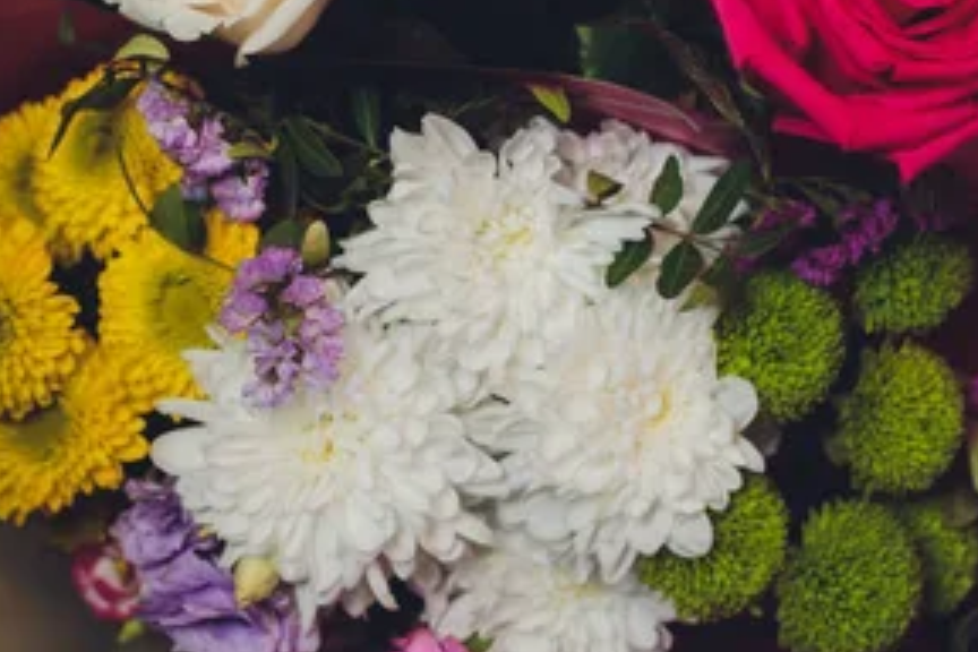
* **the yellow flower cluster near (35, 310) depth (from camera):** 72 centimetres
